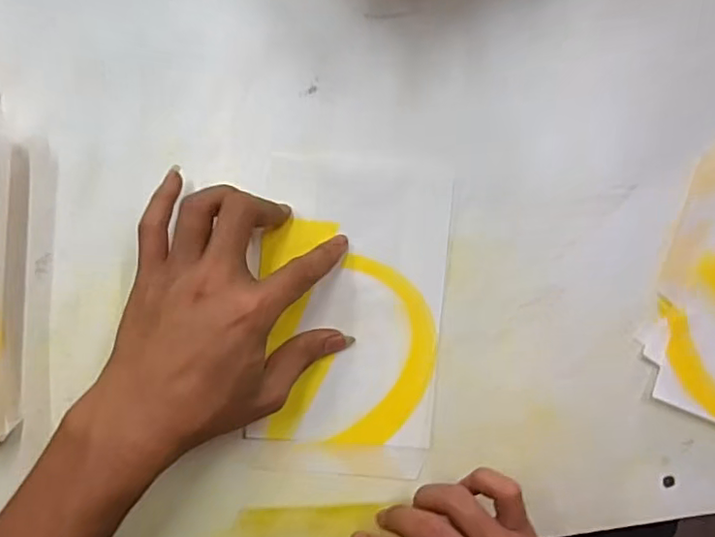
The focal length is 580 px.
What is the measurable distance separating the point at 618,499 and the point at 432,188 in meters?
0.24

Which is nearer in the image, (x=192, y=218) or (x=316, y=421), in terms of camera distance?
(x=192, y=218)

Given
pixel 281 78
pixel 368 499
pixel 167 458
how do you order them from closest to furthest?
1. pixel 167 458
2. pixel 368 499
3. pixel 281 78

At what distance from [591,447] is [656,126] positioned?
0.725ft

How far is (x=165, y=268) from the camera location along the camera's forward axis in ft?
1.03

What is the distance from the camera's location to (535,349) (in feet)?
1.23

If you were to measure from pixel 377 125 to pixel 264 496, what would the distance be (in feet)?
0.81

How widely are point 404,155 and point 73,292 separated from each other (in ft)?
0.74

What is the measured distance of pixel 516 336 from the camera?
0.37 m

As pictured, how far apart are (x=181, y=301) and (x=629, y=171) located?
0.994 ft

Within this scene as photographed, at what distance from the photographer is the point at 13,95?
37.5 cm

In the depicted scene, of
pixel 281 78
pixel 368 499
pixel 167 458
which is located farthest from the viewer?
pixel 281 78

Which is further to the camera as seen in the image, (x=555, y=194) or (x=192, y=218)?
(x=555, y=194)

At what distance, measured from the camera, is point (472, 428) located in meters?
0.36

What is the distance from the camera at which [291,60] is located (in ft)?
1.27

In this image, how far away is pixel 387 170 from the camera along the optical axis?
0.38 meters

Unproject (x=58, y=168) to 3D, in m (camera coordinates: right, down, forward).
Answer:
(-0.187, -0.060, 0.372)

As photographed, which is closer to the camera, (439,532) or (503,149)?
(439,532)

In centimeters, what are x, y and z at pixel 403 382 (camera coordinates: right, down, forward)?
(3.0, 7.5, 36.6)

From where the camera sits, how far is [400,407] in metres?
0.36

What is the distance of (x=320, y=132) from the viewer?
38.3 centimetres

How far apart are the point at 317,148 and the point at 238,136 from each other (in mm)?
50

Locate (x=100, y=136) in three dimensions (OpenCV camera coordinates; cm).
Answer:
(-16.2, -8.1, 37.7)
